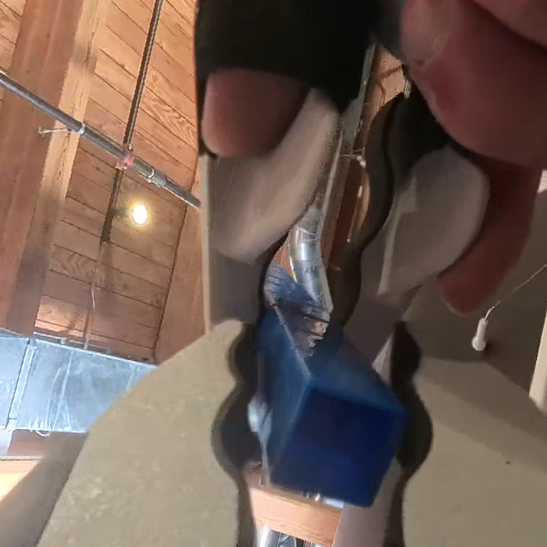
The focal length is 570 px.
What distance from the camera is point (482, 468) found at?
0.078 metres

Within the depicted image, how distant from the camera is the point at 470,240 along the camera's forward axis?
0.124 meters

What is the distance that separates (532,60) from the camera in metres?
0.105

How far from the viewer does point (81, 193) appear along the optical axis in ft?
10.490

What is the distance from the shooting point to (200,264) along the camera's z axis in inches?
144.08

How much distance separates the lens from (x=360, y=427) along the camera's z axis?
9.8cm

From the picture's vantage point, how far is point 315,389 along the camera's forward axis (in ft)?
0.322

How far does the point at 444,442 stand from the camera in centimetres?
8.4

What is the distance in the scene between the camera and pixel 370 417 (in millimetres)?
98
